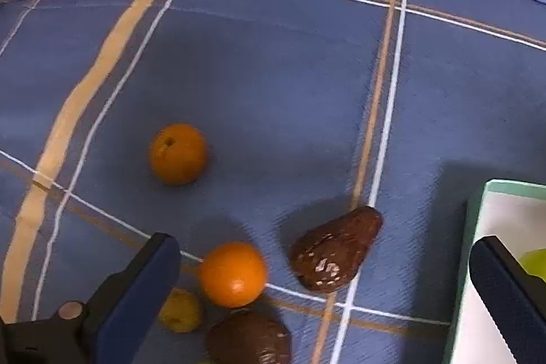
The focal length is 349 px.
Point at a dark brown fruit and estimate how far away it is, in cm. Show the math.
Position in the image: (337, 256)
Edge pixels: (326, 222), (354, 277)
Apparent size = sqrt((354 - 326)**2 + (277 - 222)**2) = 62 px
Actual size ~ 3.1 cm
Distance from the camera = focal length * actual size / apparent size = 349 * 3.1 / 62 = 17.5 cm
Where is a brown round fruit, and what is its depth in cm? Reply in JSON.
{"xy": [250, 343], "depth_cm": 14.0}
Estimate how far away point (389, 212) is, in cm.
19.4
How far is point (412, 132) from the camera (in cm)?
21.6
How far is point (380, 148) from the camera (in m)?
0.212
